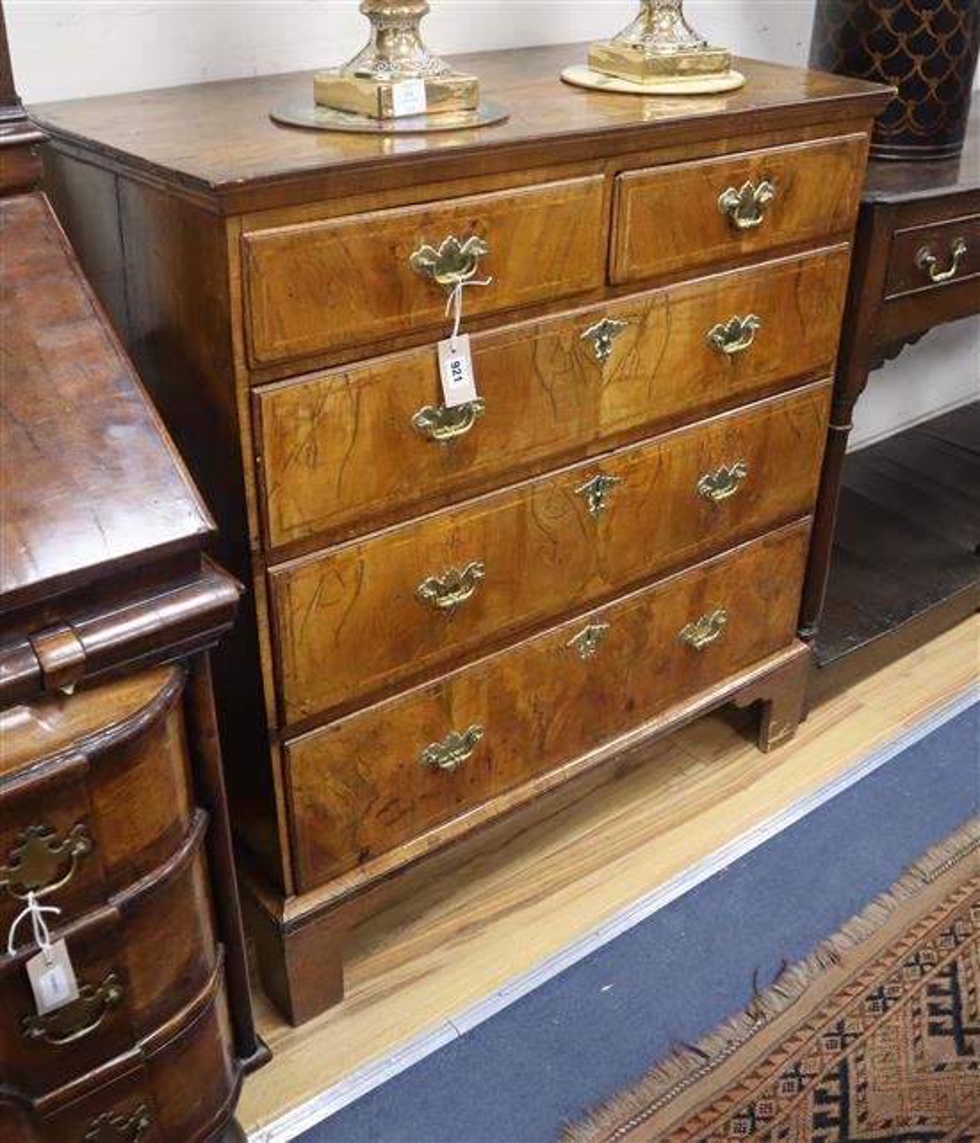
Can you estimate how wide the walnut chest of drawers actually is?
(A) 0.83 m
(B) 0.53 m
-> (A) 0.83 m
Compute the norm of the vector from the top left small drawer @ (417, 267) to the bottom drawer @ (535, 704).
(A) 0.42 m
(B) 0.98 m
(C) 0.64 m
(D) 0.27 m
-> (C) 0.64 m
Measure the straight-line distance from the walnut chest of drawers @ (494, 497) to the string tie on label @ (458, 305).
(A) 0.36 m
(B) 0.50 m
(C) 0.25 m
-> (C) 0.25 m
